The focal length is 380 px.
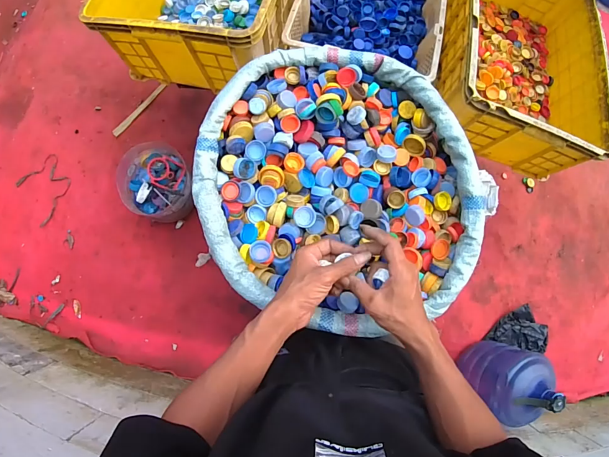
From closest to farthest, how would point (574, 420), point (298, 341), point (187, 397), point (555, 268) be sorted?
point (187, 397) < point (298, 341) < point (574, 420) < point (555, 268)

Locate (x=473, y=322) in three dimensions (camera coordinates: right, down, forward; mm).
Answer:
(640, 363, 1323)

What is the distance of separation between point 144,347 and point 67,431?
2.111 ft

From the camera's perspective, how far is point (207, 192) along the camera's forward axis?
541 millimetres

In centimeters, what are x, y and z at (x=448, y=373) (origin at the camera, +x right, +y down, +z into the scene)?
(16.5, 16.9, 39.7)

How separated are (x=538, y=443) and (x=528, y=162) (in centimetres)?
86.8

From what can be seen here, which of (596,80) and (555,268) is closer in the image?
(596,80)

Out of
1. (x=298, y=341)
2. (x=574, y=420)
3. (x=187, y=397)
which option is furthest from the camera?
(x=574, y=420)

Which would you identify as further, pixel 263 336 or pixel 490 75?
pixel 490 75

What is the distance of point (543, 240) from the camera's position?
1374mm

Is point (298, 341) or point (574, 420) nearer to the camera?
point (298, 341)

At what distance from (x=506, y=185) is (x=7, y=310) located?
2.195 meters

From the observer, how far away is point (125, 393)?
0.982 metres

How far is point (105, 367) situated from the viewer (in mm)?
1139

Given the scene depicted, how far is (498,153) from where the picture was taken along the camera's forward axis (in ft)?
3.012

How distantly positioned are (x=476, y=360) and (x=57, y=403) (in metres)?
1.307

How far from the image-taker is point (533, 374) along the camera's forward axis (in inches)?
37.50

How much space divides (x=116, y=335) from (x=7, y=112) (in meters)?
1.130

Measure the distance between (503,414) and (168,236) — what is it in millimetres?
1304

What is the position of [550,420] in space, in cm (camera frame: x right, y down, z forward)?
(91.1, 73.1, 107.1)

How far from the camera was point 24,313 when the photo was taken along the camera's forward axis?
51.02 inches

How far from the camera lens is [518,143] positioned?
79.8 centimetres

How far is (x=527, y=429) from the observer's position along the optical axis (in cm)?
102.2
